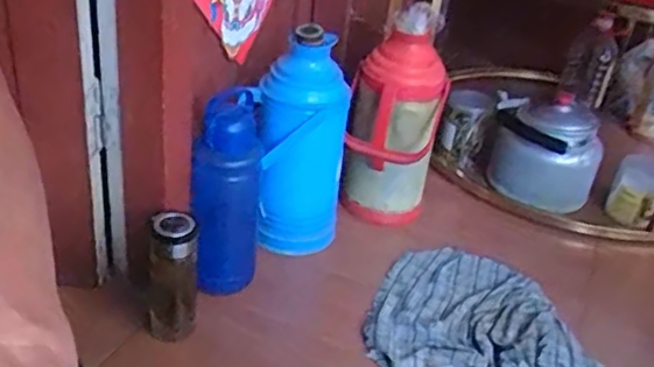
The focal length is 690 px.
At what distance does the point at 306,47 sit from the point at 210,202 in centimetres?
27.2

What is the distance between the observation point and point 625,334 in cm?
114.2

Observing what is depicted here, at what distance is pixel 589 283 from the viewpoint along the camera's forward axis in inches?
49.63

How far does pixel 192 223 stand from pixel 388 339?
344 mm

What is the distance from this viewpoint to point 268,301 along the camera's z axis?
42.90 inches

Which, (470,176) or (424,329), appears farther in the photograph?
(470,176)

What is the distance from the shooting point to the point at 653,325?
1132mm

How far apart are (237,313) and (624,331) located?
0.65 metres

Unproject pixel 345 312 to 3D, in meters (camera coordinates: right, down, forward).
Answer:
(0.029, 0.204, 1.083)

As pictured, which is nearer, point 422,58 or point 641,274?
point 422,58

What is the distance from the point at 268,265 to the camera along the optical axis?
115.6 centimetres

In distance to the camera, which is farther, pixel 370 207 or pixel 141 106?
pixel 370 207

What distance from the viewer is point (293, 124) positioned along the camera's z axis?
107.4 cm

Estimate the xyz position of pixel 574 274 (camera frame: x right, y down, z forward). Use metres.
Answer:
(0.465, 0.171, 1.289)

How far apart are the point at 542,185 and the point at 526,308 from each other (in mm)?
371

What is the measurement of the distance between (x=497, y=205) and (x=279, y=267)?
47.5 cm

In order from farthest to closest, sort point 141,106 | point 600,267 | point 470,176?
1. point 470,176
2. point 600,267
3. point 141,106

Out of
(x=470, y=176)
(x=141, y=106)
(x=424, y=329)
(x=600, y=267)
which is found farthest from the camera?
(x=470, y=176)

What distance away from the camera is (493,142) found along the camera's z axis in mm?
1418

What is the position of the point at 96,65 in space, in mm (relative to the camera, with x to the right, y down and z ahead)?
(-300, -153, 894)

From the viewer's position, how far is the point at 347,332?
3.424 ft

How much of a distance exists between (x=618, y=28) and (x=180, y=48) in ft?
3.52

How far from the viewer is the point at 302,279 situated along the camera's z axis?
1145mm
